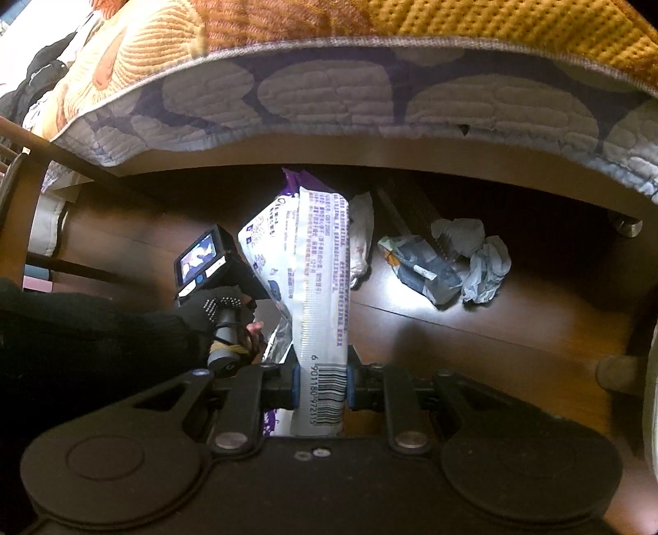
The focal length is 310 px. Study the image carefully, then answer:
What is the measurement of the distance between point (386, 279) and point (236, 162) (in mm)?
262

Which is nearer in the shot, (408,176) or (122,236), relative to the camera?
(408,176)

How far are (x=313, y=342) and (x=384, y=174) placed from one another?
384 millimetres

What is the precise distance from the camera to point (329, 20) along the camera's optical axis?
0.112 m

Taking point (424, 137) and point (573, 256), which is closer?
point (424, 137)

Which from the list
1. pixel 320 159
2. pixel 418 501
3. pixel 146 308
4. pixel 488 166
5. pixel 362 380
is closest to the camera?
pixel 418 501

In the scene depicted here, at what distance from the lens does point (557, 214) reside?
342 millimetres

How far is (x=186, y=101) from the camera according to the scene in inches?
8.28

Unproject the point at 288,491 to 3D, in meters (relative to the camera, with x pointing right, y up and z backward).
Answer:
(-0.006, -0.036, -0.043)

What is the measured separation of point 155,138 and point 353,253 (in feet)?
1.000

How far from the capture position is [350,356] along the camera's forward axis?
12.0cm

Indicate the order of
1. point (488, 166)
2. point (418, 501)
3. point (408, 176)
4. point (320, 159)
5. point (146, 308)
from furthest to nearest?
point (146, 308)
point (408, 176)
point (320, 159)
point (488, 166)
point (418, 501)

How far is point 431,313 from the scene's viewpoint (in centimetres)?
40.6

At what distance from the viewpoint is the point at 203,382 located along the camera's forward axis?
0.082 metres

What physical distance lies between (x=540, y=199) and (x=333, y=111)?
34.9 centimetres

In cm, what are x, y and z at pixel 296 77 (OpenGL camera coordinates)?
(-1.8, 13.0, -16.4)

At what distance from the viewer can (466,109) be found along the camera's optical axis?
0.484ft

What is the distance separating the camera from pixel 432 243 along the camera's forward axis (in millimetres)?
406

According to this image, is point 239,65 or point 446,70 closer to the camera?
point 446,70

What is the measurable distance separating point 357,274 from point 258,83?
30.1 centimetres

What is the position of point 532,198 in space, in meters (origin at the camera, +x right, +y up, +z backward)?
(0.302, 0.121, -0.360)

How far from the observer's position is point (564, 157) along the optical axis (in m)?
0.146

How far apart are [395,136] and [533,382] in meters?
0.355
